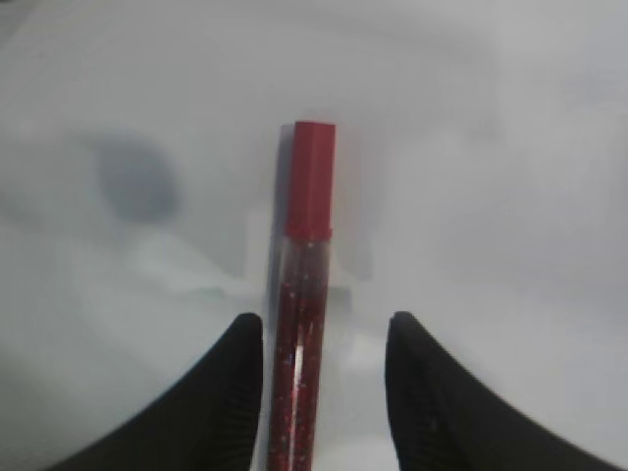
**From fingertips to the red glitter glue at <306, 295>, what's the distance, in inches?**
0.9in

